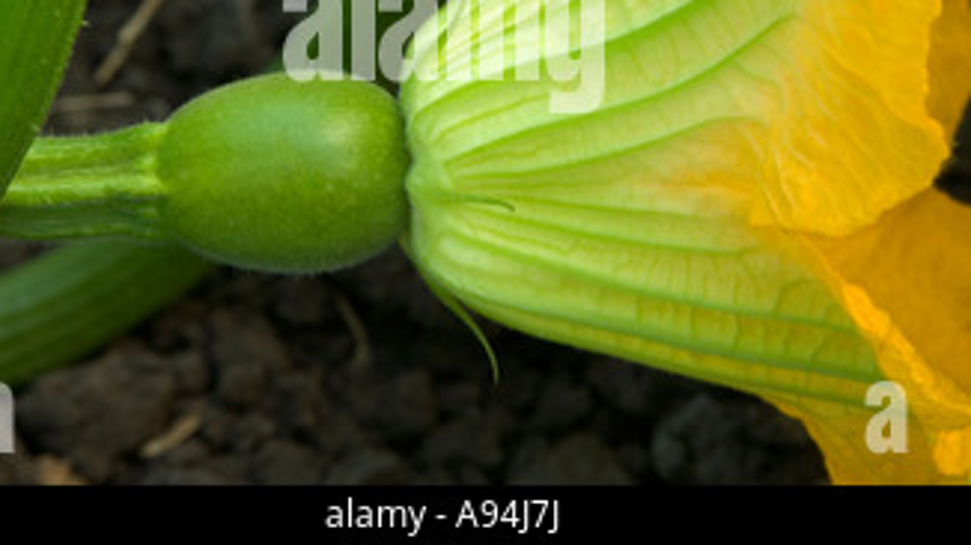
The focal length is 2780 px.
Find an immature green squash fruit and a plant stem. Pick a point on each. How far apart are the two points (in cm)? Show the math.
Immature green squash fruit: at (287, 174), depth ≈ 45.6 cm
Plant stem: at (87, 189), depth ≈ 46.6 cm
Difference across the image ≈ 3.4 cm
Depth difference = 46.6 - 45.6 = 1.0 cm
Total distance = √(difference across the image² + depth difference²) = √(3.4² + 1.0²) = 3.5 cm
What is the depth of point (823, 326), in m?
0.44
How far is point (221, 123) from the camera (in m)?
0.46
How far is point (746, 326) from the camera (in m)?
0.45
